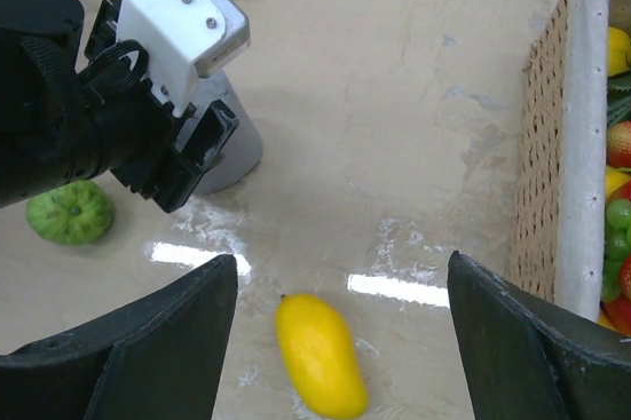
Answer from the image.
Query: If the image were rotated 90 degrees clockwise, would the yellow mango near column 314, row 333 be below or above the green fruit near column 72, row 214?
Result: Below.
Query: In a frame centered on the yellow mango with image x pointing right, is the x coordinate of the green fruit near column 72, row 214 negative or positive?
Result: Negative.
Query: If a banner gradually covered the image from the bottom up, which of the green fruit near column 72, row 214 or the yellow mango would be hidden first?
Result: The yellow mango.
Query: Working up from the photo's lower edge, would the green fruit near column 72, row 214 be met sooner than the yellow mango?
Result: No.
